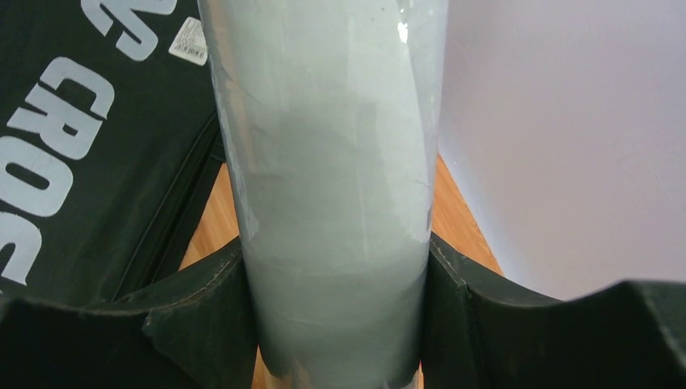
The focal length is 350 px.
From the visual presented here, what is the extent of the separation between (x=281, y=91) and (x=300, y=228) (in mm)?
30

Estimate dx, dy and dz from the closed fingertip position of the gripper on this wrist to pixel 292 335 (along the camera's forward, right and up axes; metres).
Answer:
(-0.056, -0.007, -0.021)

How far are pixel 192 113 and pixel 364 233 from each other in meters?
0.284

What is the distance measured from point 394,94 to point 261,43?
1.10 inches

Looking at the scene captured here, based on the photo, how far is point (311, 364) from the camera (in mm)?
96

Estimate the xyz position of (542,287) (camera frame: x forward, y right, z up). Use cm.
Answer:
(55.1, 32.4, -15.1)

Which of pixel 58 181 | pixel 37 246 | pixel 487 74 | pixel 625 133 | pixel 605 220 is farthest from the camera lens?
pixel 487 74

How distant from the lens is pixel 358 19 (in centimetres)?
6.4

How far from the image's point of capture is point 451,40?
1.878 feet

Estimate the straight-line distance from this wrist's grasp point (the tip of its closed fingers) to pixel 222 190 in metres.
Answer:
0.202

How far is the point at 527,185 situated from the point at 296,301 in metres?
0.543

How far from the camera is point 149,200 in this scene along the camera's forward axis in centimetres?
26.2

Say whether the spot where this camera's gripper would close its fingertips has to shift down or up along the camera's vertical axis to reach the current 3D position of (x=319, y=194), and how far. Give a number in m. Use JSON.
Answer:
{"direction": "up", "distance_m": 0.018}

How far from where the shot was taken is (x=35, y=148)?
0.240 metres

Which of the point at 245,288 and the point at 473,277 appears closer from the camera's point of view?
the point at 473,277

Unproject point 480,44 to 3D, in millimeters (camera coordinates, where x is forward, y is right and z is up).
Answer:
(543, 221, 233)

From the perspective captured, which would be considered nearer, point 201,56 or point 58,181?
point 58,181

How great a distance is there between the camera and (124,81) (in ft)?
0.975

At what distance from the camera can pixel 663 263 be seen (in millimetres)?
444

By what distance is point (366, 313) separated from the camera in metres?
0.089

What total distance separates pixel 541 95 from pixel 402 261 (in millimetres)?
519

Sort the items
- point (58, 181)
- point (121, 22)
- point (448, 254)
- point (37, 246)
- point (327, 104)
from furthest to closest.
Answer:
1. point (121, 22)
2. point (58, 181)
3. point (37, 246)
4. point (448, 254)
5. point (327, 104)

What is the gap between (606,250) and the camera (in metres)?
0.483

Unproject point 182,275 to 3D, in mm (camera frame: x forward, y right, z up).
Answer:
(92, -42, -22)

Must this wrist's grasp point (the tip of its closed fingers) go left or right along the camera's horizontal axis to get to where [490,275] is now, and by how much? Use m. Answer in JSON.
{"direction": "right", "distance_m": 0.046}

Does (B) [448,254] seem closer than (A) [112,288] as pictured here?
Yes

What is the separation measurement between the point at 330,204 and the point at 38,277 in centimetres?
23.5
